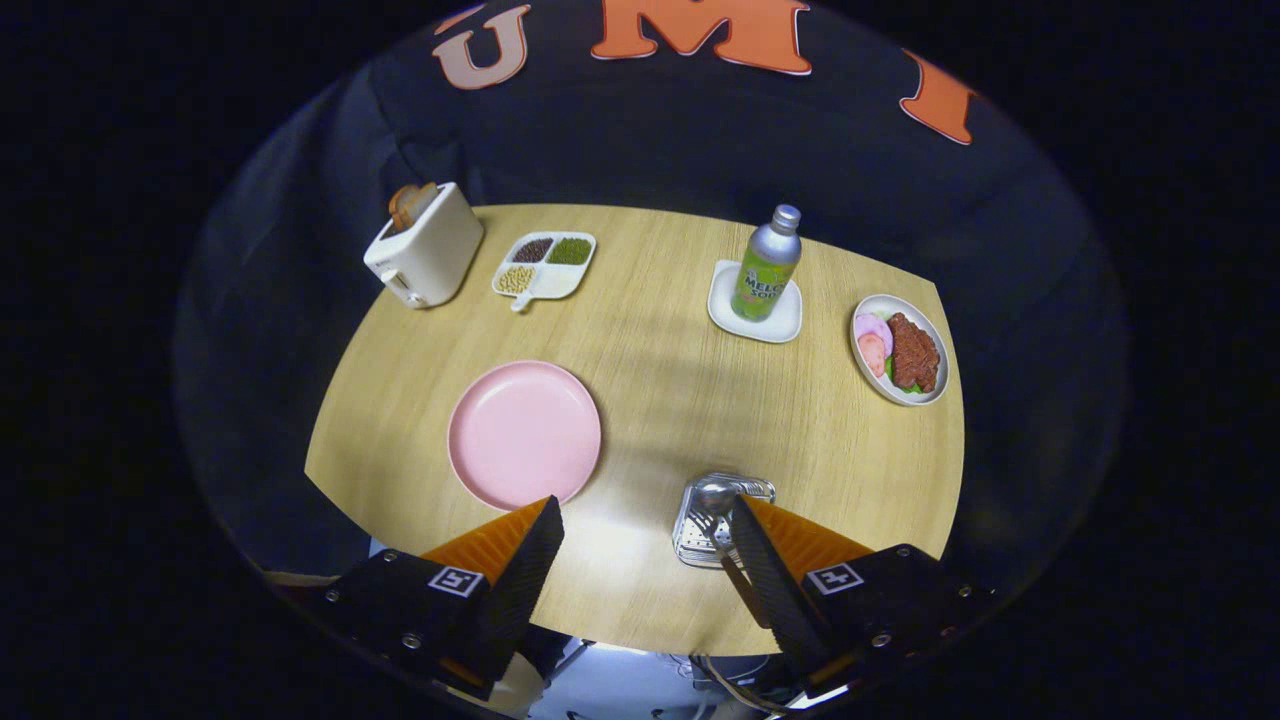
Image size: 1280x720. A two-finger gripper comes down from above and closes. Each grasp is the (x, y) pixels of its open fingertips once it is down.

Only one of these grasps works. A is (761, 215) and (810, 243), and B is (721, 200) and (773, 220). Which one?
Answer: A

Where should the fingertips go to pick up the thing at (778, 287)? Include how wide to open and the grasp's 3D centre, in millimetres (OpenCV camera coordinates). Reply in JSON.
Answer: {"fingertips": [[754, 222], [806, 243]], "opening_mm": 59, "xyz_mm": [135, -165, 283]}

